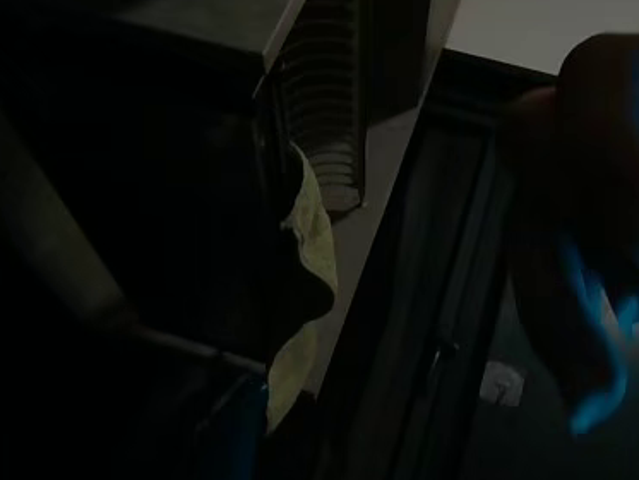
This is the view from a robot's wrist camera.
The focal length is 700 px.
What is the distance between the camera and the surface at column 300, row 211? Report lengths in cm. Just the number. 42.9
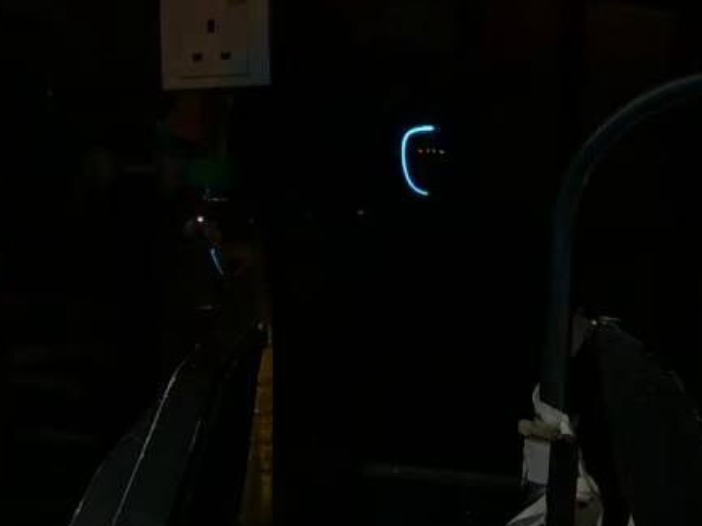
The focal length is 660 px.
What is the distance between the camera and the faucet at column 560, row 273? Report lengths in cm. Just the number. 34.9
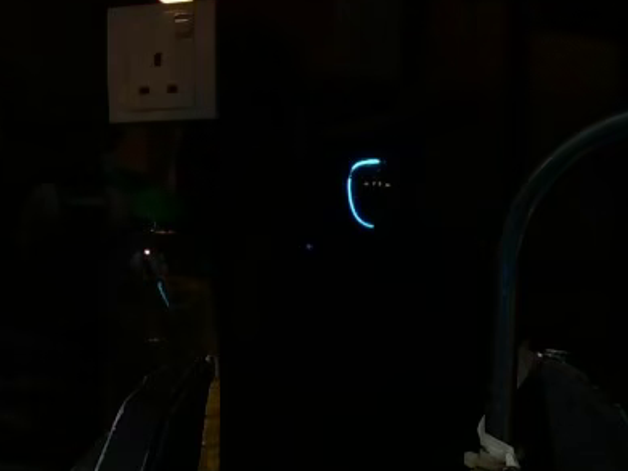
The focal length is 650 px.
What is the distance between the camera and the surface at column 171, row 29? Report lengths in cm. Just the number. 45.8
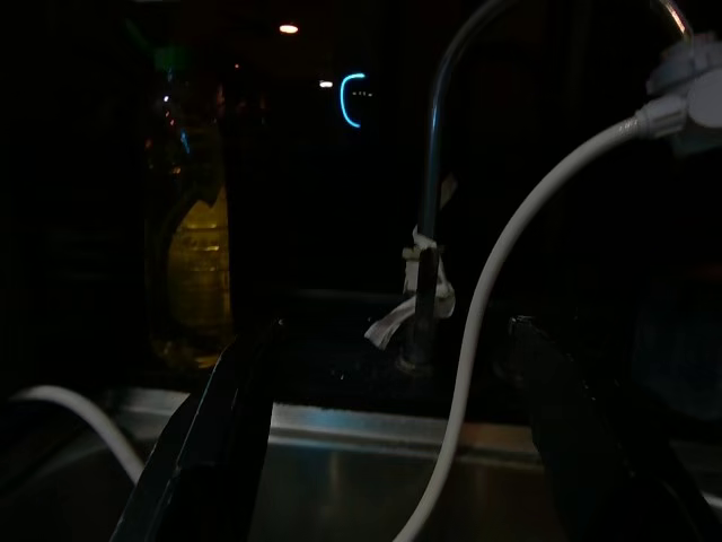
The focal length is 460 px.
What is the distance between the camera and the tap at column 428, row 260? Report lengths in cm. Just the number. 35.5
